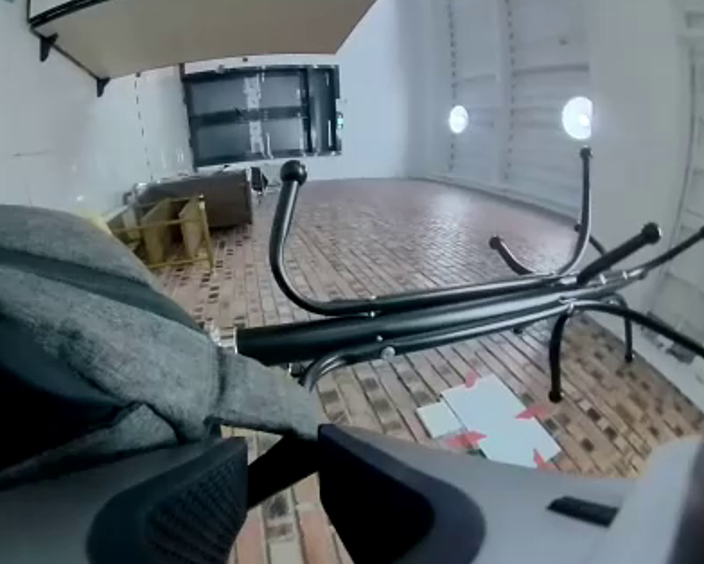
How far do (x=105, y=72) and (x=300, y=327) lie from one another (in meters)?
2.21

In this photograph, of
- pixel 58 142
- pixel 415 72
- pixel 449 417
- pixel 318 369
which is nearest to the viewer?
pixel 318 369

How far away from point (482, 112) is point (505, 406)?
5.29 metres

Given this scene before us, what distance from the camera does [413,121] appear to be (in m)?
5.01

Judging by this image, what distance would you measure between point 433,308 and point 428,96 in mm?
6092

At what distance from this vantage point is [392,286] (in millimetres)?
1236

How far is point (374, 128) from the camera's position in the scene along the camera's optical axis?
4856 mm

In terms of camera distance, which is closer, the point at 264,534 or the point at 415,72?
the point at 264,534

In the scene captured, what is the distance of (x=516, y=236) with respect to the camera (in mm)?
2124

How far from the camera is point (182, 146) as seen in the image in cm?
341.4

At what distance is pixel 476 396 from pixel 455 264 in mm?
925

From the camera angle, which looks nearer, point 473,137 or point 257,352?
point 257,352

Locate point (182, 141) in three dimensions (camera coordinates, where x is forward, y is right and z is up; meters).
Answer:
(3.397, -2.483, 2.264)

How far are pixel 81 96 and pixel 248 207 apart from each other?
1367 mm

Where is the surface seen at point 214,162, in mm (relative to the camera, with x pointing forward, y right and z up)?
(4092, -2271, 2135)

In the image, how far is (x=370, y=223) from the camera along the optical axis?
219.5cm

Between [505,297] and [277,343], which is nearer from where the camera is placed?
[277,343]

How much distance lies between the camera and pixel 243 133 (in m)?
4.10

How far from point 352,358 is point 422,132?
5961mm

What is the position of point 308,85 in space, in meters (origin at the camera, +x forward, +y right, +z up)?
(4.169, -0.595, 3.438)

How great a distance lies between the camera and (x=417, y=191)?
388.9 centimetres

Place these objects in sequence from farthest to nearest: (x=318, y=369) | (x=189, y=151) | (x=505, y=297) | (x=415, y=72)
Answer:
(x=415, y=72), (x=189, y=151), (x=505, y=297), (x=318, y=369)

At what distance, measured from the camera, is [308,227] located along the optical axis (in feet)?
6.74
